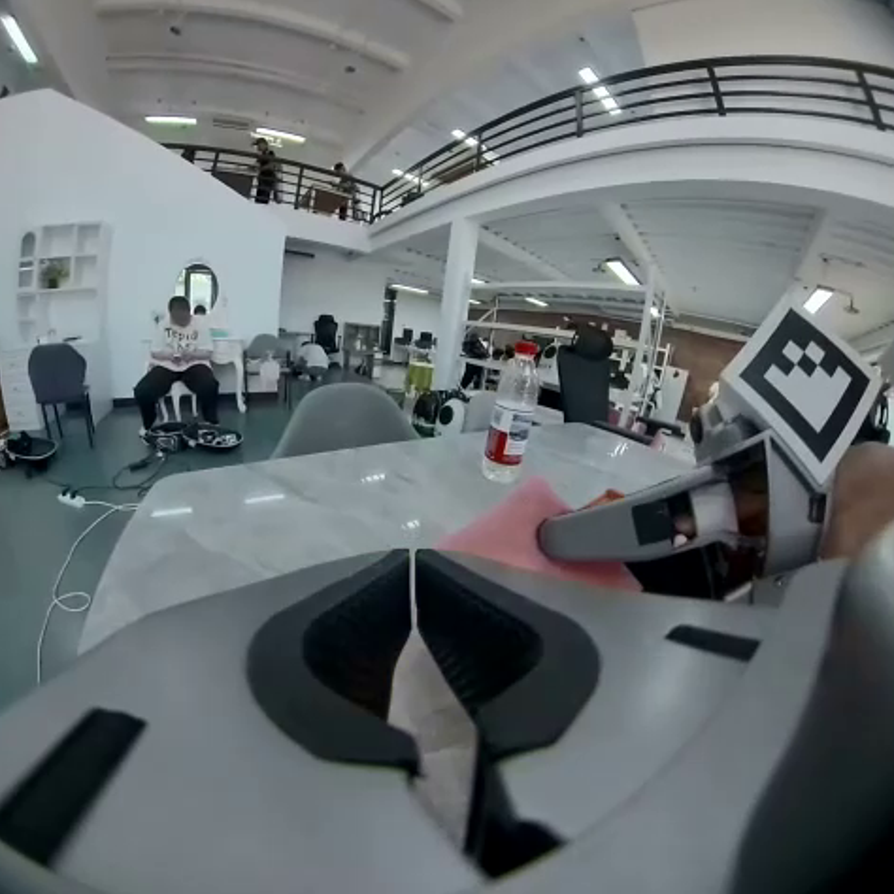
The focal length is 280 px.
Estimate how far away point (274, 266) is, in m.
2.709
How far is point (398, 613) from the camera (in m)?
0.094
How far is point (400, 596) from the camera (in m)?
0.094
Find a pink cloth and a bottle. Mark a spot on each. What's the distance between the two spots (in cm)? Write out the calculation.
Pink cloth: at (504, 534), depth ≈ 16.6 cm
Bottle: at (519, 380), depth ≈ 41.2 cm
Difference across the image ≈ 16.5 cm
Depth difference = 41.2 - 16.6 = 24.6 cm
Straight-line distance = √(difference across the image² + depth difference²) = √(16.5² + 24.6²) = 29.6 cm
